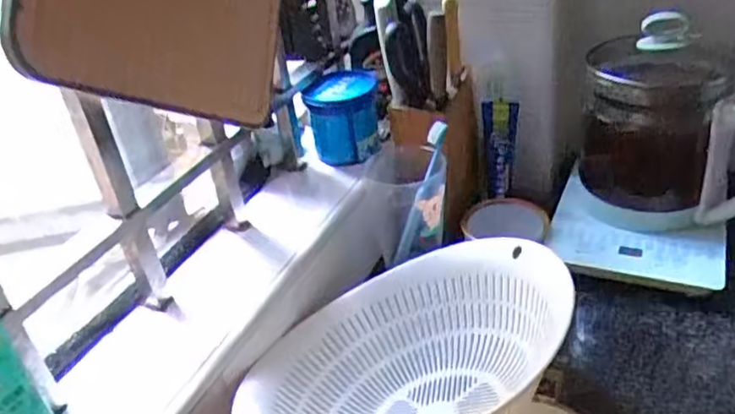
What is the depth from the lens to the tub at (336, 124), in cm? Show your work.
Edge pixels: (340, 70), (340, 166)
Physical size parallel to the image plane ≈ 11.3 cm
Size in the image = 166 - 70 = 96 px
Focal length ≈ 630 px
Distance = focal length * physical size / size in the image = 630 * 11.3 / 96 = 74.2 cm
